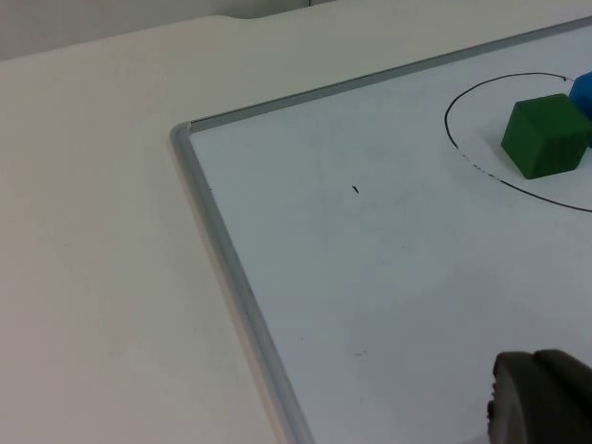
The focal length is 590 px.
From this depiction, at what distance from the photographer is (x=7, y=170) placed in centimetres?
55.8

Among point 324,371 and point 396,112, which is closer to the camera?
point 324,371

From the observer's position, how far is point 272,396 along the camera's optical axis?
1.301 ft

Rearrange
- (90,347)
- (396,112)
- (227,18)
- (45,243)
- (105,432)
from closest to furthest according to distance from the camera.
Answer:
1. (105,432)
2. (90,347)
3. (45,243)
4. (396,112)
5. (227,18)

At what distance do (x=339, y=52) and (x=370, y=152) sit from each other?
17.8 cm

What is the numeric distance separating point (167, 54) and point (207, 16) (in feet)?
0.30

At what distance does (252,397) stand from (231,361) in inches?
1.26

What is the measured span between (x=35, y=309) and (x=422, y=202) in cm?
32.5

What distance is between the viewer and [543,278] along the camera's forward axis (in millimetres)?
456

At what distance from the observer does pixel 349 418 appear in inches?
15.15

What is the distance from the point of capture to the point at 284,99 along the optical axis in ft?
2.02

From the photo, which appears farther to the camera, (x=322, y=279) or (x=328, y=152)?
(x=328, y=152)

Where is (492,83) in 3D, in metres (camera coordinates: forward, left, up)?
(0.623, -0.207, 0.145)

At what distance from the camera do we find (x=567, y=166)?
525 mm

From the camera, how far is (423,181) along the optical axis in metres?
0.53

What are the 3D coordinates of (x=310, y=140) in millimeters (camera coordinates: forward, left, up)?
(572, -14, 79)

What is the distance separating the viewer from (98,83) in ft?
2.12

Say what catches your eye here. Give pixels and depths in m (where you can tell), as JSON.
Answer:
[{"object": "green cube", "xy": [548, 134], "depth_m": 0.492}, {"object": "blue cube", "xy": [591, 91]}]
